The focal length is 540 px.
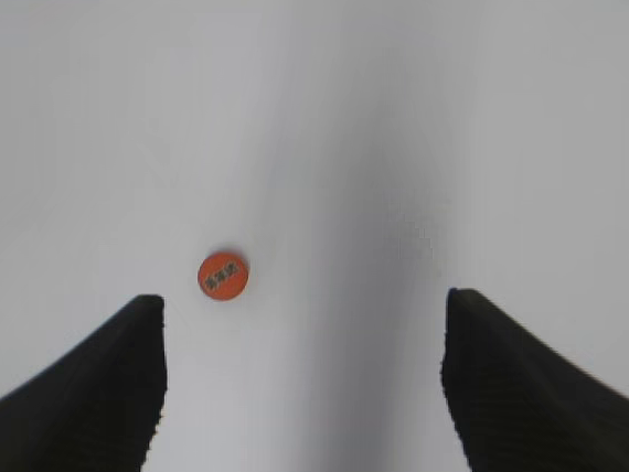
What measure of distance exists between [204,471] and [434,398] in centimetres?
14.2

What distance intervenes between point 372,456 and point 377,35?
261 mm

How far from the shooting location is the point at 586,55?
356 mm

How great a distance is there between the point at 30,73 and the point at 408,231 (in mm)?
251

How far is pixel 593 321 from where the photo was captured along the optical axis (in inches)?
13.55

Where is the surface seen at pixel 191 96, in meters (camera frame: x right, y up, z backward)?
(-0.076, 0.087, -0.335)

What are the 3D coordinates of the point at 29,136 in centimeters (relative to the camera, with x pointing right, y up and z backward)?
(-17.2, 6.0, -32.7)

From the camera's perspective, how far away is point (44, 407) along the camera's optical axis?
77mm

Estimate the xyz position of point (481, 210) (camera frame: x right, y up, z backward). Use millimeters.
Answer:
(106, 16, -344)

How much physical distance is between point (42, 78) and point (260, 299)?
0.19m

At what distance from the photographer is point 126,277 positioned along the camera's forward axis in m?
0.33

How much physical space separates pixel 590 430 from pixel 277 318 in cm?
26.7

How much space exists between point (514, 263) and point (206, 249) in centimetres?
19.2

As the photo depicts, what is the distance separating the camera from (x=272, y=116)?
0.34m

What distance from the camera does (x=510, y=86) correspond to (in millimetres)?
351

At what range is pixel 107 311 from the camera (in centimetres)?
32.2

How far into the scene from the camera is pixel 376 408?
331 millimetres

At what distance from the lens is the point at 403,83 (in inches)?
13.60
